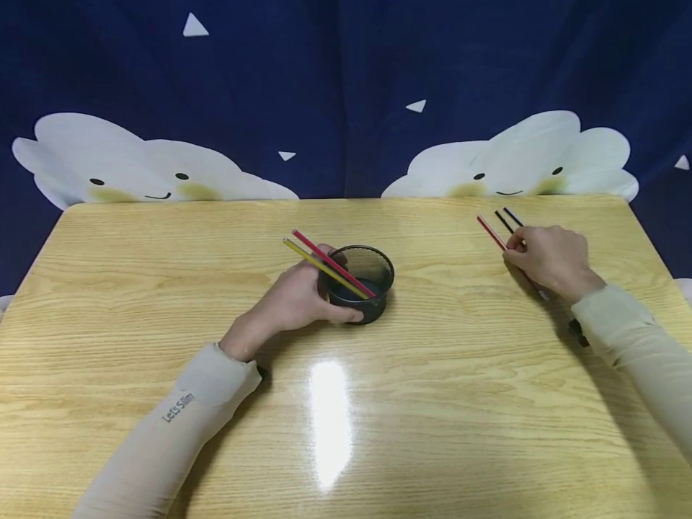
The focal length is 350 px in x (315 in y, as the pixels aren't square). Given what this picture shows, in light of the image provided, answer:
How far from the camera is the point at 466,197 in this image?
2.022 feet

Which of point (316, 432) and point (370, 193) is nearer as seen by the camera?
point (316, 432)

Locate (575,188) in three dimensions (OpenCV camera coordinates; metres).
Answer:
(0.402, -0.139, 0.589)

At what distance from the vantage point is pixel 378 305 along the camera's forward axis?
0.491 metres

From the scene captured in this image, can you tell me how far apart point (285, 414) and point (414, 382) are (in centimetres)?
16.7

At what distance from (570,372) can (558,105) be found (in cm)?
38.1

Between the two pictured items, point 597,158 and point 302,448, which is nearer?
point 302,448

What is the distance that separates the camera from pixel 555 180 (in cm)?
57.4

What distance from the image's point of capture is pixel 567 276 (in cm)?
40.9

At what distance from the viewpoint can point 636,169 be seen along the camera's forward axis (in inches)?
21.22

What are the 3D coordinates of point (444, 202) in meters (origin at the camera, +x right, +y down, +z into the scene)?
(0.174, -0.111, 0.602)

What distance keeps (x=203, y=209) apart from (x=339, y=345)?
14.14 inches

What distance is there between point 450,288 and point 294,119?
0.342m

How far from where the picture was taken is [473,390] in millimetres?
431

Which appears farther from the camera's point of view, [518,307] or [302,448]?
[518,307]

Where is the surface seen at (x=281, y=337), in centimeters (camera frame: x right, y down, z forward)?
(-8.8, 12.0, 47.9)

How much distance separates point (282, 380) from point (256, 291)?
0.146 m

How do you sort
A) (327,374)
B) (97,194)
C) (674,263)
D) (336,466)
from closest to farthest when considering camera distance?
(336,466)
(327,374)
(674,263)
(97,194)

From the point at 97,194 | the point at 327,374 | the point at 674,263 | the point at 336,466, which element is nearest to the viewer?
the point at 336,466

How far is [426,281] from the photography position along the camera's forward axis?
0.522 metres

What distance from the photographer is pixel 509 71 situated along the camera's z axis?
0.379 metres

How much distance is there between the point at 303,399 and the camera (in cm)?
43.6

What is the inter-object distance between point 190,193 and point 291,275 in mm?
312
